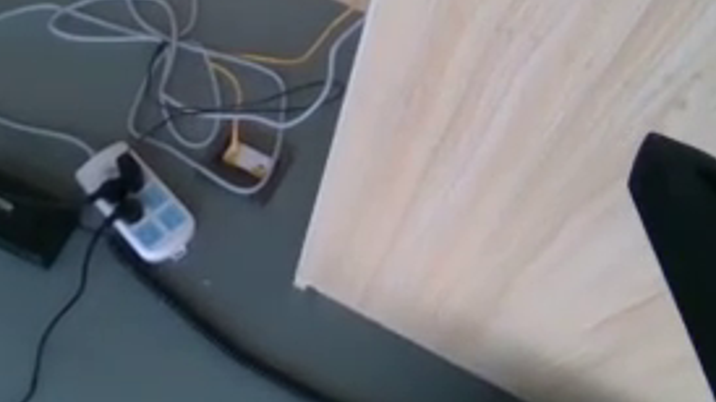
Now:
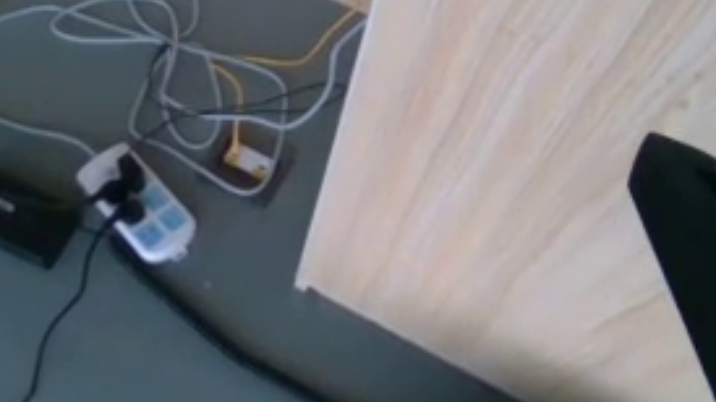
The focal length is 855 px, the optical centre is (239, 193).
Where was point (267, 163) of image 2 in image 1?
[266, 161]
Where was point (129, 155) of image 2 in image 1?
[128, 154]
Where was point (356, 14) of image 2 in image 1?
[354, 12]
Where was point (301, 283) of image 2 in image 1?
[300, 281]
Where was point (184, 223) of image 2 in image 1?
[183, 222]
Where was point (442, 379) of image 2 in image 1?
[442, 378]
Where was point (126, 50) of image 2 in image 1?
[125, 49]
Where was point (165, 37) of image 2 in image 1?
[164, 36]
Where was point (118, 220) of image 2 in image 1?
[117, 219]
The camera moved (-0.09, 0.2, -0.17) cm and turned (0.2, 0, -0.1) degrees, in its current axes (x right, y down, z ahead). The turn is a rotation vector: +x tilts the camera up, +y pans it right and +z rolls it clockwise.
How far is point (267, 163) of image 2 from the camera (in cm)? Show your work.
Same point in image 1: (266, 161)
Lens distortion: small
Corrected for the turn = (266, 161) rotated by (-0.2, 0, 0.1) degrees = (266, 164)
Parallax in x = 266 − 267 = -1 px, too small to triangulate
Estimated depth ≈ 105.6 cm
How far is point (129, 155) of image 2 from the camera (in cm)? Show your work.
Same point in image 1: (128, 154)
Lens distortion: small
Corrected for the turn = (128, 154) rotated by (-0.2, 0, 0.1) degrees = (128, 157)
Parallax in y = 157 − 155 = 2 px, too small to triangulate
Estimated depth ≈ 102.2 cm
